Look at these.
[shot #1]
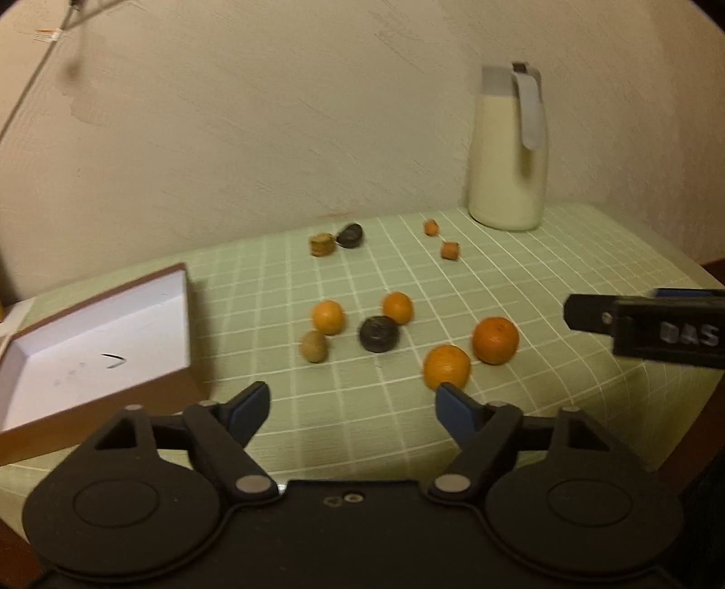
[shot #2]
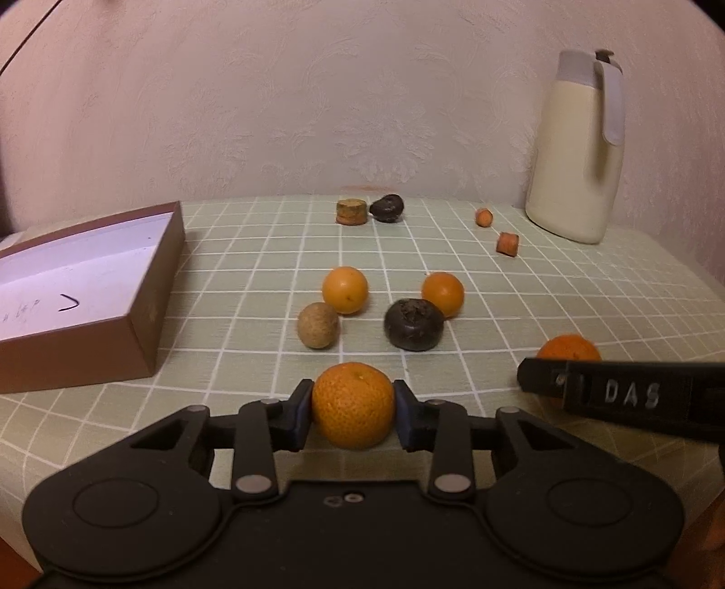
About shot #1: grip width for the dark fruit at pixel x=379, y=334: 39 millimeters
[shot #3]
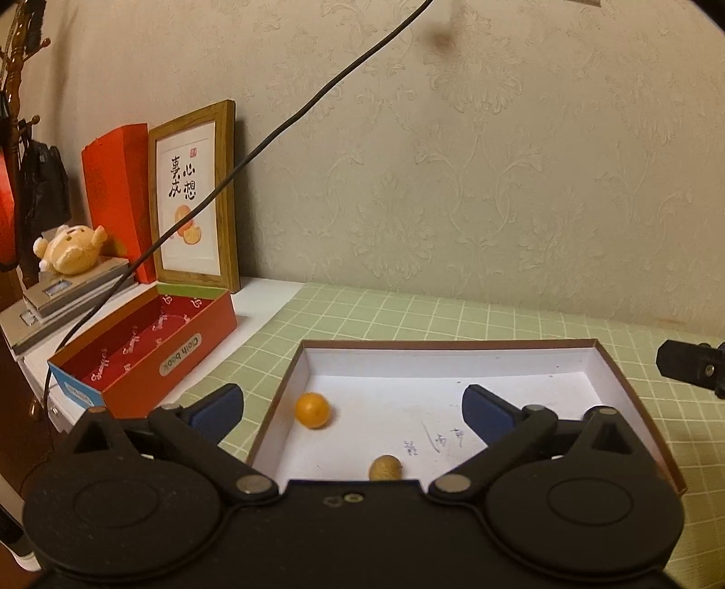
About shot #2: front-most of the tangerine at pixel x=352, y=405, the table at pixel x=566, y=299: The tangerine
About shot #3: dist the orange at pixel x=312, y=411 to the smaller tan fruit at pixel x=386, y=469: 90 millimeters
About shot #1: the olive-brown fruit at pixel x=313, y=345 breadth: 27 millimeters
